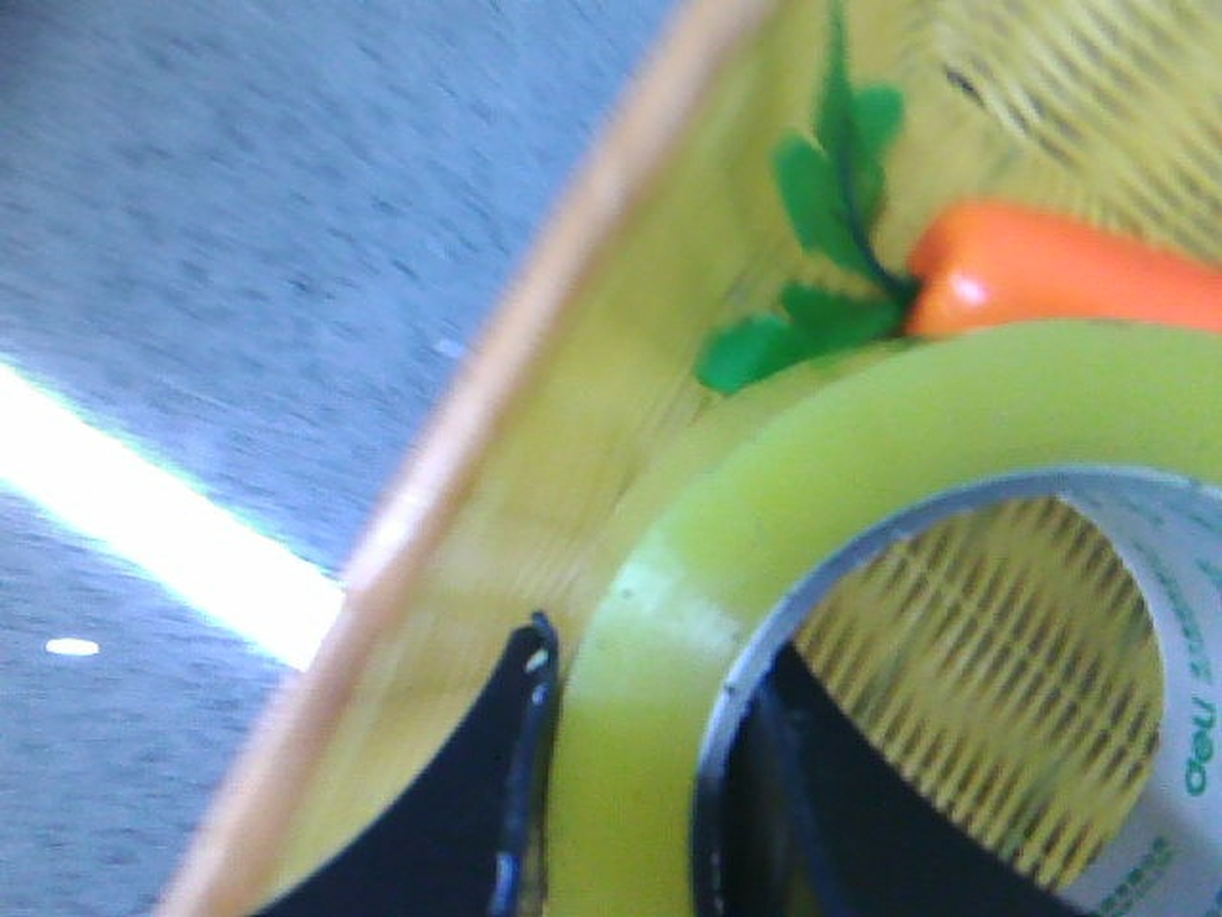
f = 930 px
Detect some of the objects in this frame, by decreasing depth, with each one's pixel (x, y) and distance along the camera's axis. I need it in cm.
1. orange toy carrot: [982, 262], 19.2 cm
2. yellow woven basket: [673, 228], 18.1 cm

